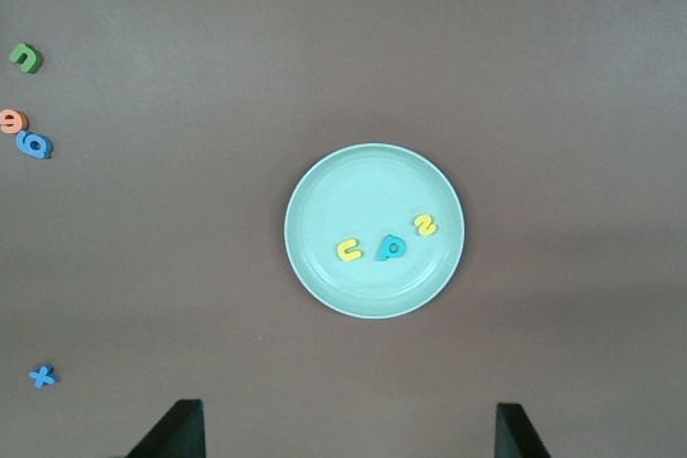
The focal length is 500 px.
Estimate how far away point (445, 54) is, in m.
0.532
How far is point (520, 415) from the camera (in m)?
0.135
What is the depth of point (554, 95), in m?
0.542
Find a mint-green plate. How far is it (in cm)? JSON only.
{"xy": [374, 179], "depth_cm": 55.3}
